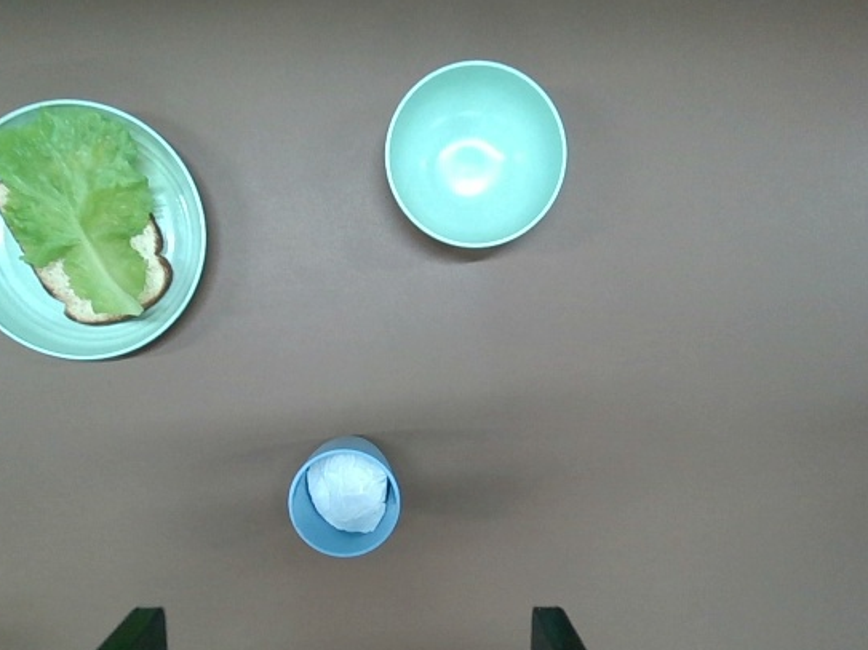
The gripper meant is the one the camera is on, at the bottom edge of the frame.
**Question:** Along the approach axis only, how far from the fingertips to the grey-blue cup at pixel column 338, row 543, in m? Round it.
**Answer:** about 0.29 m

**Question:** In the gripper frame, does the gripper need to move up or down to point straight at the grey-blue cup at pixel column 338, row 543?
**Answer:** down

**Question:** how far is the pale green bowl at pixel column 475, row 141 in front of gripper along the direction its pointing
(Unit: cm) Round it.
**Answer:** about 36 cm

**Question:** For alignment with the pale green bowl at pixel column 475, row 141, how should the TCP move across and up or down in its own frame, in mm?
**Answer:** right by 78 mm and up by 230 mm

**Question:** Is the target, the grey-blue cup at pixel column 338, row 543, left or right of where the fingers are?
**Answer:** left

